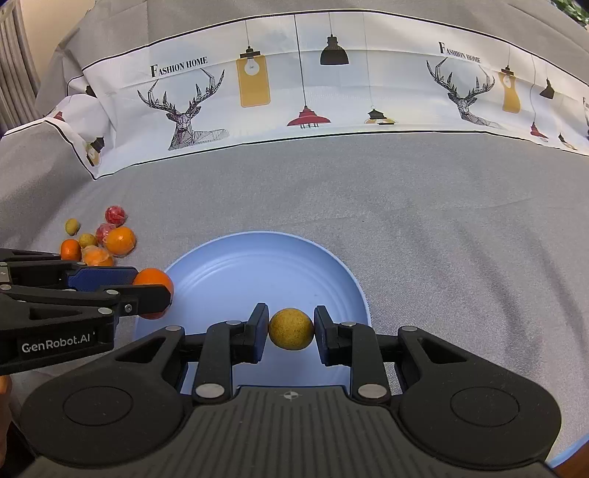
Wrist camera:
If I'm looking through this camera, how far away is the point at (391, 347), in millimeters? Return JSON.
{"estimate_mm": 88}

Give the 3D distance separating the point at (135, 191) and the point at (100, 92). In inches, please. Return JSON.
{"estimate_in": 12.1}

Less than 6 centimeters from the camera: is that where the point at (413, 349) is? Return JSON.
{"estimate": false}

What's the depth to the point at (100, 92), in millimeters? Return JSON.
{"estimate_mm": 427}

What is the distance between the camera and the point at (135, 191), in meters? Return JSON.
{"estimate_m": 0.393}

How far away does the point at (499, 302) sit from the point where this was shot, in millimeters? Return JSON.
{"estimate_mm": 209}

